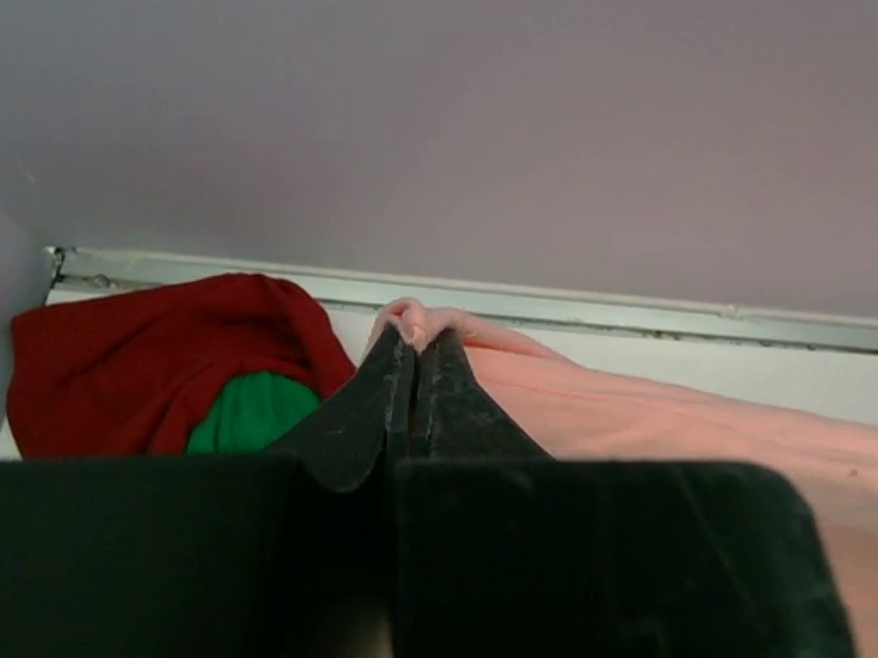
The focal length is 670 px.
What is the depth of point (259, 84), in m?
0.385
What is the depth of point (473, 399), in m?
0.096
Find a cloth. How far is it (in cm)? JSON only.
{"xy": [116, 375], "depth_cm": 51.6}
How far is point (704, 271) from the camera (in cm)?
55.4
